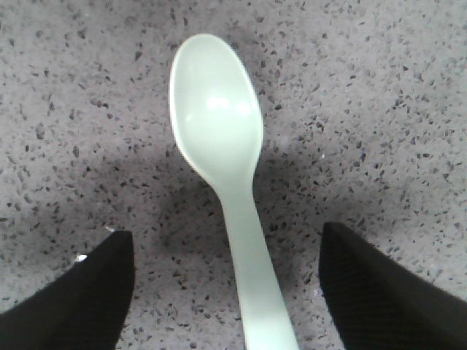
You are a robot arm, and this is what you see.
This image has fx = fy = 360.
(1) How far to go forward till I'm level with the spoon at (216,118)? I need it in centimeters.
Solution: 3.6
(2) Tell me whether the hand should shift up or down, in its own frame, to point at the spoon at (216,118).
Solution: up
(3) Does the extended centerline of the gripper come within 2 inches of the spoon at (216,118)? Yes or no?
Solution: Yes
